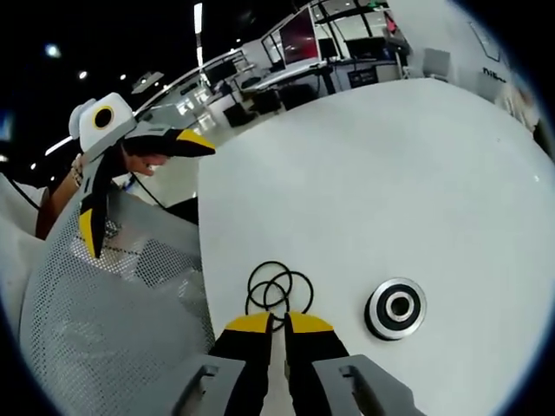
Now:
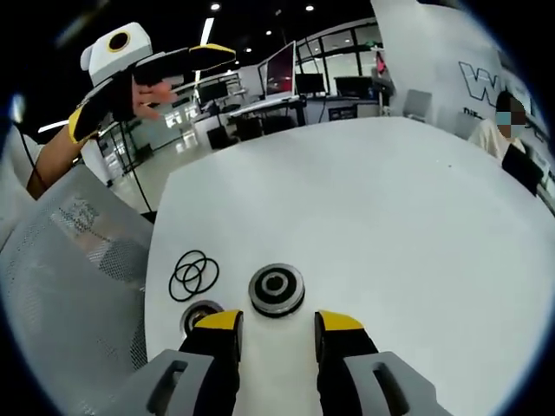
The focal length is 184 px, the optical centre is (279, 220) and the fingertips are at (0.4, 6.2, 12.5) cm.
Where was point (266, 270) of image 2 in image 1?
[387, 290]
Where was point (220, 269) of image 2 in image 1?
[313, 287]
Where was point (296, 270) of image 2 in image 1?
[416, 285]
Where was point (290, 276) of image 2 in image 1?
[414, 295]
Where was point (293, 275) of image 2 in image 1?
[416, 292]
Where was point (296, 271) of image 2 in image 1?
[416, 286]
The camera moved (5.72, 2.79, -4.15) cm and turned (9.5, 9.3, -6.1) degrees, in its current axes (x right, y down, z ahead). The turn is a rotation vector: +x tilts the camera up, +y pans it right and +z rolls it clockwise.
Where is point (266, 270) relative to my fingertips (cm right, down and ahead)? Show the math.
Match in image 1: (387, 290)
Lens distortion: too large to triangulate
Depth by eye: about 14.2 cm
Right of the camera = (x - centre x) * depth / focal length = (266 - 279) * 14.2 / 184 = -1.0 cm
Down from the camera = (y - centre y) * depth / focal length = (270 - 220) * 14.2 / 184 = 3.9 cm
From the fingertips = (right, down, depth) - fingertips = (-1.0, 3.9, 14.2) - (0.4, 6.2, 12.5) = (-1.4, -2.3, 1.7) cm
Is that point where the fingertips would close? no
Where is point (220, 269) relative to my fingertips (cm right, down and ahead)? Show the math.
Match in image 1: (313, 287)
Lens distortion: too large to triangulate
Depth by eye: about 17.1 cm
Right of the camera: about -5.8 cm
Down from the camera: about 4.9 cm
From the fingertips = (right, down, depth) - fingertips = (-5.8, 4.9, 17.1) - (0.4, 6.2, 12.5) = (-6.2, -1.3, 4.6) cm
Is that point where the fingertips would close? no
